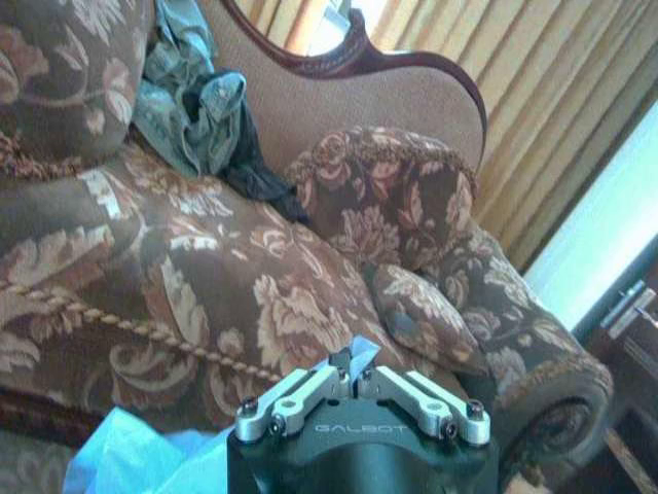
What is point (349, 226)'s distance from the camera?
1220 millimetres

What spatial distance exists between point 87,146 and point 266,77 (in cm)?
77.8

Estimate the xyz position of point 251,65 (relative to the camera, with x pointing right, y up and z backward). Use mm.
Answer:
(-309, 520, -1251)

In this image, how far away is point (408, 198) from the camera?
130.4cm

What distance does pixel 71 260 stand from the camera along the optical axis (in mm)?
518

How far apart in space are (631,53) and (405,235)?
2.15m

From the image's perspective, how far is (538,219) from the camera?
2.71 m

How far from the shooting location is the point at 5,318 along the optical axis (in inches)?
19.20

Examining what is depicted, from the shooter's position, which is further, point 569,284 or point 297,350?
point 569,284

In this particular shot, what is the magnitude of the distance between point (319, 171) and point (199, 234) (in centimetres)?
52.7

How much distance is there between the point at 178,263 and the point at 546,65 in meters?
2.46

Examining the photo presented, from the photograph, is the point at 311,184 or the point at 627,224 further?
the point at 627,224

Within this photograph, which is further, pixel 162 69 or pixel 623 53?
pixel 623 53

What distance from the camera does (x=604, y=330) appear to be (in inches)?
73.23

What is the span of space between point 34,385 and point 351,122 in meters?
1.16

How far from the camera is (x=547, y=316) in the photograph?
3.677 feet

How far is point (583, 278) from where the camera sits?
6.670 feet

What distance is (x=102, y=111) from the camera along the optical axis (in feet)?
2.08

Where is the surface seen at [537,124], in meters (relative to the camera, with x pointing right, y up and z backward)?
(1.434, 0.668, -2.346)

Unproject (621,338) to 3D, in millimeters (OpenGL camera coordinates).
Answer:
(1554, -355, -1795)

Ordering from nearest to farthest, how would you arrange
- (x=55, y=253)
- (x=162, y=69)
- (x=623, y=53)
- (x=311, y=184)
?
(x=55, y=253) → (x=162, y=69) → (x=311, y=184) → (x=623, y=53)

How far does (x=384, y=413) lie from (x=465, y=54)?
89.62 inches

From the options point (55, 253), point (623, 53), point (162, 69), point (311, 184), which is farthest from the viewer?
point (623, 53)
